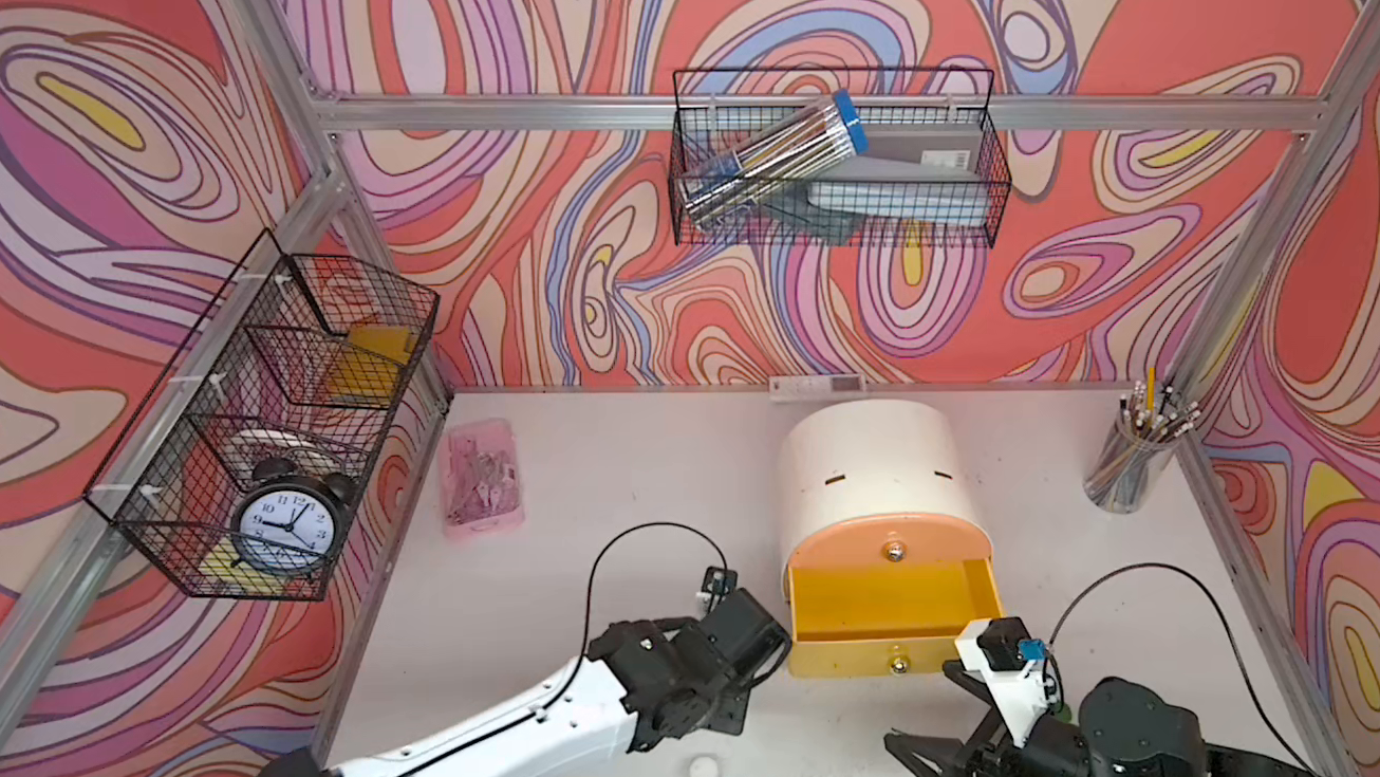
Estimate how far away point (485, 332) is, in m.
1.18
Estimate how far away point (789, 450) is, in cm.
92.1
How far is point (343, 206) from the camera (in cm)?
96.0
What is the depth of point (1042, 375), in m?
1.26
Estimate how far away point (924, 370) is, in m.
1.24
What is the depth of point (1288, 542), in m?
1.02
